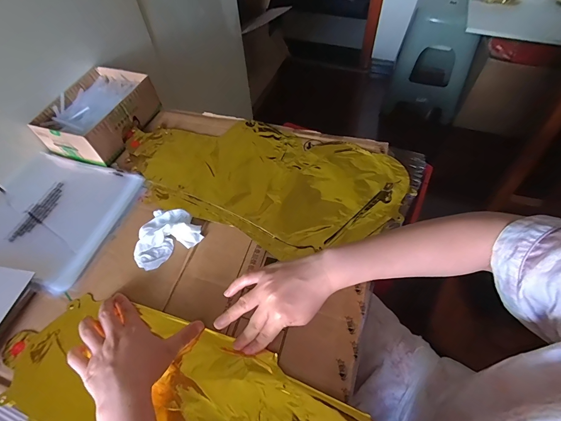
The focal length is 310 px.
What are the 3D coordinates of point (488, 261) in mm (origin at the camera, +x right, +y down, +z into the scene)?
(235, 58, 350)

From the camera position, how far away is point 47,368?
0.37 meters

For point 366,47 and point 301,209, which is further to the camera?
point 366,47

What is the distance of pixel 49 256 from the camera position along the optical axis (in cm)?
44.4

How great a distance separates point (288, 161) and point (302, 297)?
268 mm

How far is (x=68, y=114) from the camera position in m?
0.55

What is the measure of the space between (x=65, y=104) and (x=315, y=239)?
0.52 m

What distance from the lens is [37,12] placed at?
55.1cm

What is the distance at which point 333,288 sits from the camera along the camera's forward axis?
359 mm

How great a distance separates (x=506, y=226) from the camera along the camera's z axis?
333mm

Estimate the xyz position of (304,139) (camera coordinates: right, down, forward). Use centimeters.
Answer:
(4.5, -13.2, 57.5)

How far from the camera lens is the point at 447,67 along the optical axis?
206.4cm

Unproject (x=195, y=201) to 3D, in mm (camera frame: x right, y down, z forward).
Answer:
(-136, -15, 501)

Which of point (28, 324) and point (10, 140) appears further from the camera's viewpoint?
point (10, 140)

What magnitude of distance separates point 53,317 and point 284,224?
0.33 m

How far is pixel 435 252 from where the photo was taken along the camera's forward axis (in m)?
0.35

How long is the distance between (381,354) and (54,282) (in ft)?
1.63

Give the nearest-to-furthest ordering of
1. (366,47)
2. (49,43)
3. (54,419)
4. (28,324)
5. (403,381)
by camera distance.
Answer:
(54,419) < (28,324) < (403,381) < (49,43) < (366,47)

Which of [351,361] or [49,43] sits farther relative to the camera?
[49,43]

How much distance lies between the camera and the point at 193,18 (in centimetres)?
177.5

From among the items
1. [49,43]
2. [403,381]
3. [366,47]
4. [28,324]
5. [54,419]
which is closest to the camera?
[54,419]

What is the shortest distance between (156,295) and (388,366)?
37.2cm

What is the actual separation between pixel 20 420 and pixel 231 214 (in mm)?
334
